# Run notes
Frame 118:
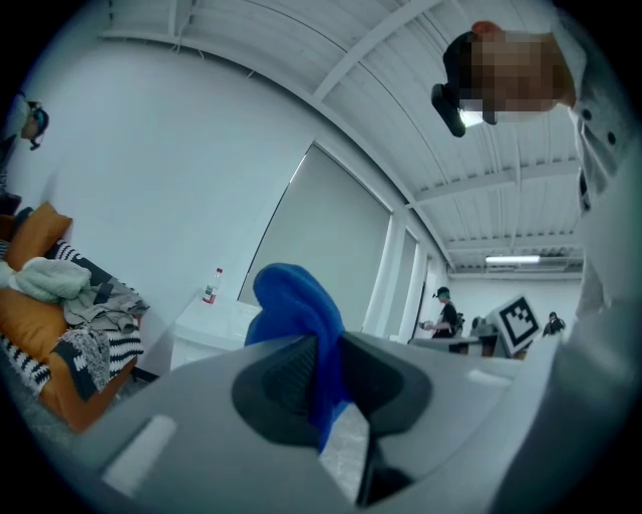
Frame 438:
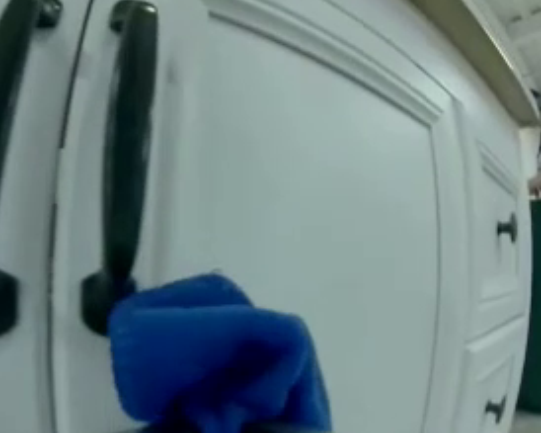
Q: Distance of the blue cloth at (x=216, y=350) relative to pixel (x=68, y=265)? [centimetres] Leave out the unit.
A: 5
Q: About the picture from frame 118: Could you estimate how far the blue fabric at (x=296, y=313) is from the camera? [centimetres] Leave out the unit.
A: 11
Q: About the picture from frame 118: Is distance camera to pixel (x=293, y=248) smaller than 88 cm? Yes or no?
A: No
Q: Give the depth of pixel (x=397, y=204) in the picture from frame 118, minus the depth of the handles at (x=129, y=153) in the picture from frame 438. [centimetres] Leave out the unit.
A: 195
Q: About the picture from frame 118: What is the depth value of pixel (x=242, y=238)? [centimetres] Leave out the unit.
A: 94
